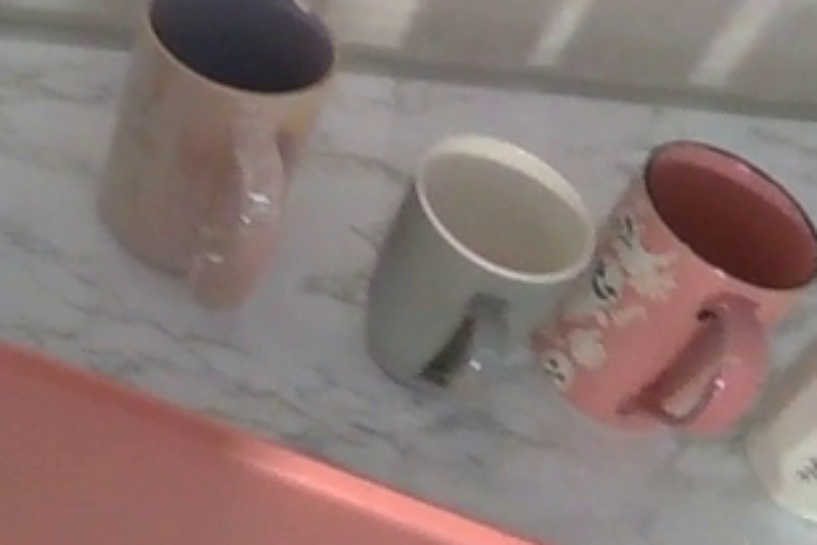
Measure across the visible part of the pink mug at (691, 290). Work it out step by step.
True size ≈ 13.5 cm
Opposite edges: (611, 420), (763, 175)
Size in pixels = √((763 - 611)² + (420 - 175)²) = 288 px
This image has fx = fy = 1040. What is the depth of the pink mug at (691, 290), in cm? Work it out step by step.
Distance from the camera = focal length × true size / size in pixels = 1040 × 13.5 / 288 = 48.8 cm
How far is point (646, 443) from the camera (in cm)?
50.2
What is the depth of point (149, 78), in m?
0.423
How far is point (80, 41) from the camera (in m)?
0.582
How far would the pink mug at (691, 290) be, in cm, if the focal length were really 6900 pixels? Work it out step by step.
Distance from the camera = focal length × true size / size in pixels = 6900 × 13.5 / 288 = 323.4 cm
